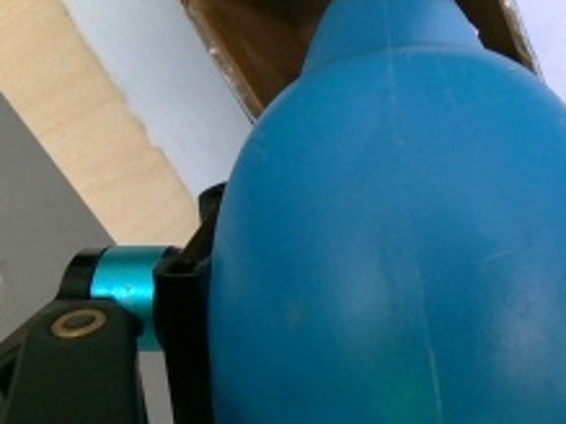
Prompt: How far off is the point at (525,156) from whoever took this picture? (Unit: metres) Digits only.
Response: 0.070

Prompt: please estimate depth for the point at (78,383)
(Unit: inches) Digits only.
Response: 2.6

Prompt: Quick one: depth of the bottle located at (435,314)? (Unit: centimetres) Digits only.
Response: 6.2

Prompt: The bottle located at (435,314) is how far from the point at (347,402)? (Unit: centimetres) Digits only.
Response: 1.4

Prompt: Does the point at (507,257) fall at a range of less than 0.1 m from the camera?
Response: yes

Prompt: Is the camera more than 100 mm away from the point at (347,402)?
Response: no

